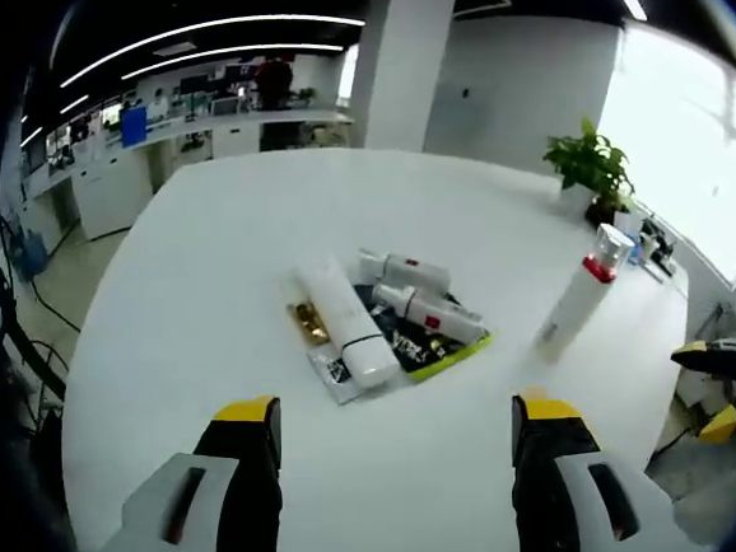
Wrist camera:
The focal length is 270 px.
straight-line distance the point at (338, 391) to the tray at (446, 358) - 0.11 m
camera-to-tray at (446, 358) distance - 0.25 m
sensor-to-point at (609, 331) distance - 0.30 m
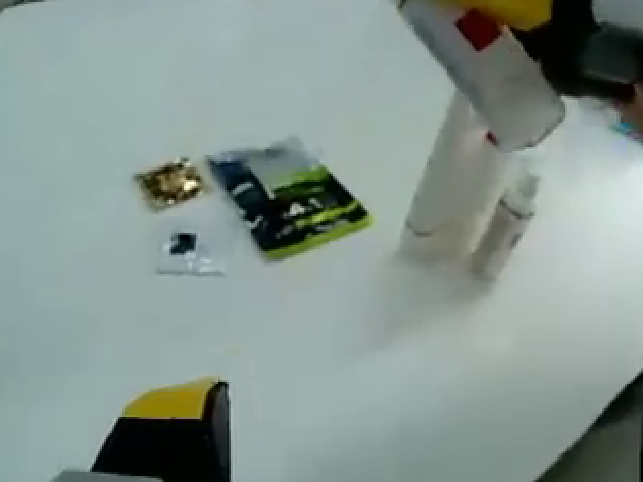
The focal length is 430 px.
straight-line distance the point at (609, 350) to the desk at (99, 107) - 0.64 m
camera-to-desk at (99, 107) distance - 0.49 m
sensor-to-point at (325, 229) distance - 0.40 m
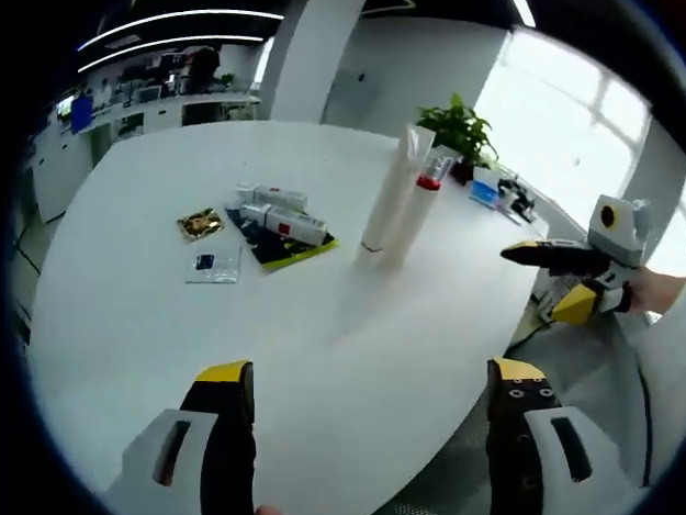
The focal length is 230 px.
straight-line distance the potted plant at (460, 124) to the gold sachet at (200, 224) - 1.02 m
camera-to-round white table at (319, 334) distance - 0.22 m
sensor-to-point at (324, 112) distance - 3.11 m
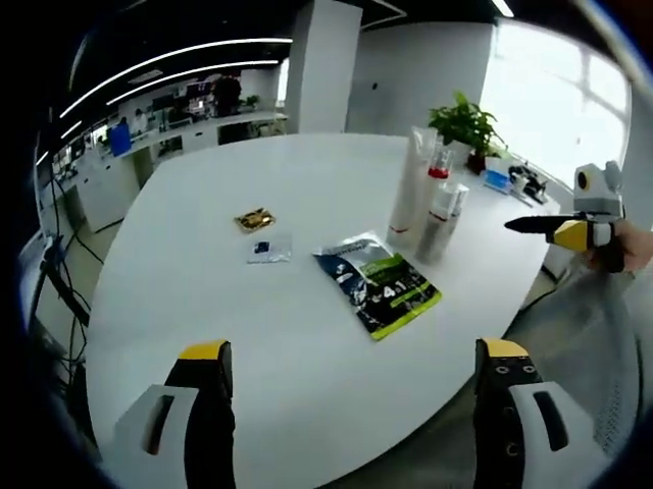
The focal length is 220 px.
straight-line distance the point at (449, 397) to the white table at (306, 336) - 0.16 m
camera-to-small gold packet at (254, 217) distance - 0.36 m
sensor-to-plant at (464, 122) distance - 0.77 m
